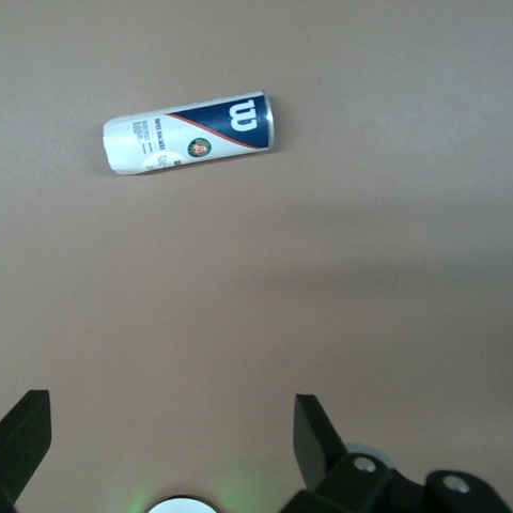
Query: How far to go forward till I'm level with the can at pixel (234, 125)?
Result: about 14.1 in
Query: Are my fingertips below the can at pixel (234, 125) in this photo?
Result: yes
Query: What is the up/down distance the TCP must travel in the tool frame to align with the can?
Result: up by 7.7 in
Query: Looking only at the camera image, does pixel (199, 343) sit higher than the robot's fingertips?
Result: yes
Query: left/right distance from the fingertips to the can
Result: right by 2.1 in
